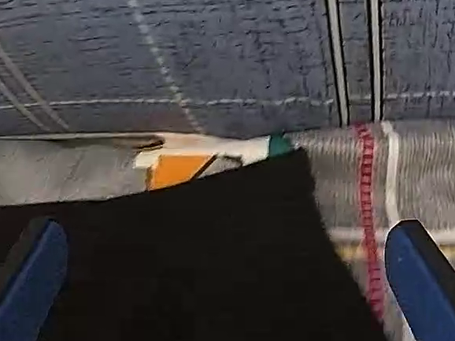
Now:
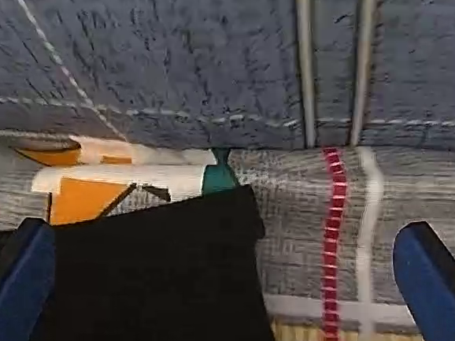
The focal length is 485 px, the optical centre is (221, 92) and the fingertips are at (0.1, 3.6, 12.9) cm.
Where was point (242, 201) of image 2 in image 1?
[298, 162]
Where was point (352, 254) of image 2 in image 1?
[382, 196]
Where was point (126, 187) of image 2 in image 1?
[210, 157]
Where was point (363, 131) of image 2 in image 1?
[382, 106]
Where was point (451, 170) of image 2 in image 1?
[451, 131]
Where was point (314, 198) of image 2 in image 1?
[350, 154]
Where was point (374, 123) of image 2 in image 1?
[389, 98]
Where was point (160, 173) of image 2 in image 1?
[236, 145]
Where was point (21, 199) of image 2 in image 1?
[125, 174]
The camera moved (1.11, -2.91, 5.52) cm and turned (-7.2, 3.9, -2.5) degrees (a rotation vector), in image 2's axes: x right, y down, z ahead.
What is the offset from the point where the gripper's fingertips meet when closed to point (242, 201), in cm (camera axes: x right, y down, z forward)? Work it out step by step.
Same point in image 1: (298, 162)
Lens distortion: small
With the camera's turn undone = (298, 162) rotated by (7.2, -3.9, 2.5) degrees = (262, 103)
Disparity in y = 103 - 201 = -98 px
Pixels from centre = 103 - 92 = 11 px
Depth = (focal length * move down - pixels from centre * move ahead) / disparity = (485 * (-2.91) - 11 * 5.52) / (-98) = (-1411.35 - 60.72) / (-98) = -1472.07 / (-98) = 15.0 cm
Right of the camera = (x - centre x) * depth / focal length = (242 - 221) * 15.0 / 485 = 0.6 cm
Down from the camera = (y - centre y) * depth / focal length = (201 - 92) * 15.0 / 485 = 3.4 cm
Offset = (right, down, depth) - fingertips = (0.6, 3.4, 15.0) - (0.1, 3.6, 12.9) = (0.5, -0.2, 2.1) cm
Between the fingers? no
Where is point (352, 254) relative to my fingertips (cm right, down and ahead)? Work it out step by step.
Same point in image 1: (382, 196)
Lens distortion: large, but it mostly cancels out here
With the camera's turn undone = (382, 196) rotated by (7.2, -3.9, 2.5) degrees = (340, 138)
Disparity in y = 138 - 254 = -116 px
Pixels from centre = 138 - 92 = 46 px
Depth = (focal length * move down - pixels from centre * move ahead) / disparity = (485 * (-2.91) - 46 * 5.52) / (-116) = (-1411.35 - 253.92) / (-116) = -1665.27 / (-116) = 14.4 cm
Right of the camera ≈ 4.1 cm
Down from the camera ≈ 5.1 cm
Offset = (right, down, depth) - fingertips = (4.1, 5.1, 14.4) - (0.1, 3.6, 12.9) = (4.0, 1.5, 1.5) cm
Between the fingers? maybe
